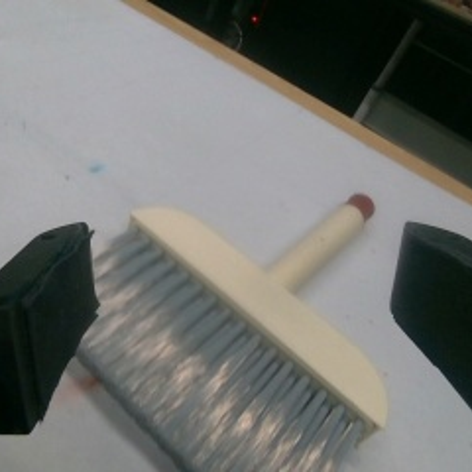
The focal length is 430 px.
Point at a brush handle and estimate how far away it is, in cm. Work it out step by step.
Pixel: (333, 233)
Edges: (314, 230), (335, 254)
Span in the image = √((335 - 314)² + (254 - 230)²) = 32 px
Physical span ≈ 2.0 cm
Depth = focal length × physical span / span in the image = 430 × 2.0 / 32 = 26.9 cm
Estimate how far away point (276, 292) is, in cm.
22.2
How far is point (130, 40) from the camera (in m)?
0.459
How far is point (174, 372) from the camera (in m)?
0.186
